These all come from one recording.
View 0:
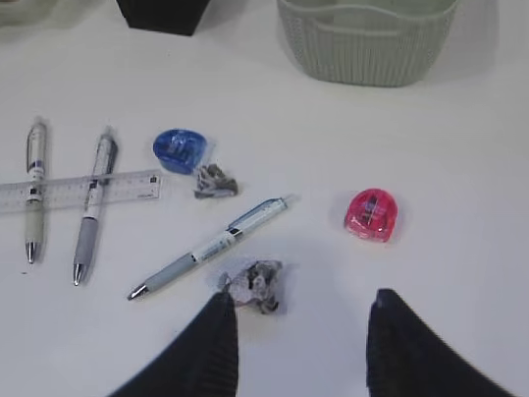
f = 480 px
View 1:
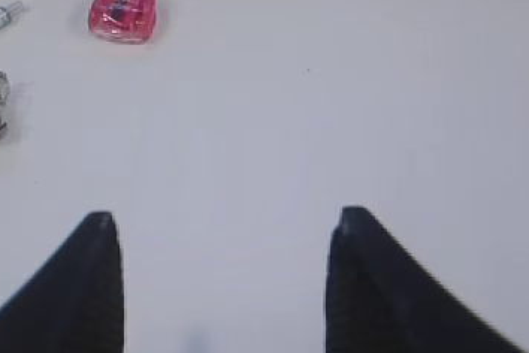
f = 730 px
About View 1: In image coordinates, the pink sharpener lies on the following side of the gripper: left.
